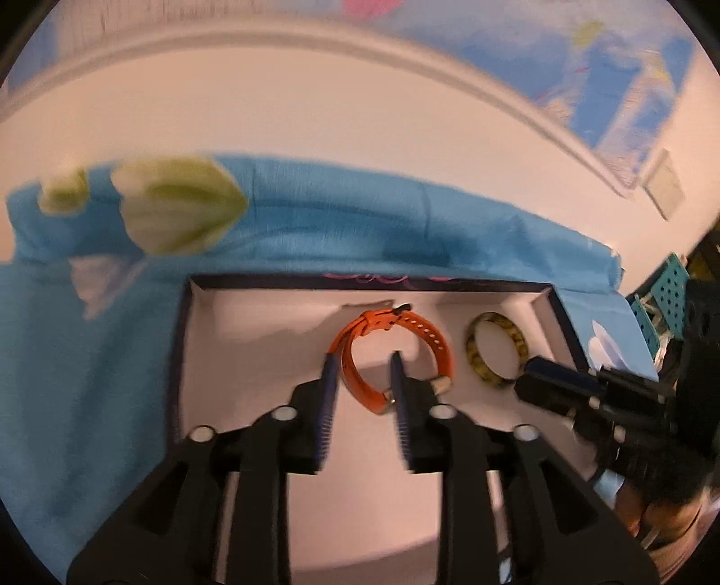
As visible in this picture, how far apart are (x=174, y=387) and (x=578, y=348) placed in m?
0.298

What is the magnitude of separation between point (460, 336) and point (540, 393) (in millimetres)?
77

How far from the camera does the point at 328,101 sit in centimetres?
16.0

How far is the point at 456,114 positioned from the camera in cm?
17.8

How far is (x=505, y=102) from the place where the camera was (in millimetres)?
166

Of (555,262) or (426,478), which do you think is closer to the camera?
(426,478)

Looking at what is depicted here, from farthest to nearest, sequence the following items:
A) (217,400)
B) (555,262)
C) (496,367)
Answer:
(555,262), (496,367), (217,400)

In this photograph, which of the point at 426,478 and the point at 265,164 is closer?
the point at 426,478

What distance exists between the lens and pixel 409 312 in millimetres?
170

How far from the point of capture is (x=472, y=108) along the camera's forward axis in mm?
172

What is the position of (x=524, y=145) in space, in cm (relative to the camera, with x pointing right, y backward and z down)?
(15.2, -20.2, -13.6)

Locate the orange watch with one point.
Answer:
[387, 356]

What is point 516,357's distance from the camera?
0.646 ft

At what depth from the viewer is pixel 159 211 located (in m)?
0.172

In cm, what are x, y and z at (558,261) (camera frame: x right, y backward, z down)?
(27.2, -31.4, -3.9)

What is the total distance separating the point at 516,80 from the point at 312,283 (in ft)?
0.734

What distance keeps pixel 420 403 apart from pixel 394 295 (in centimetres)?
9.8

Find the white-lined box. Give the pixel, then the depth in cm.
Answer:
(252, 342), 14.6 cm

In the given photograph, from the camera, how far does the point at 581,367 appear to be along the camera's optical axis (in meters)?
0.185
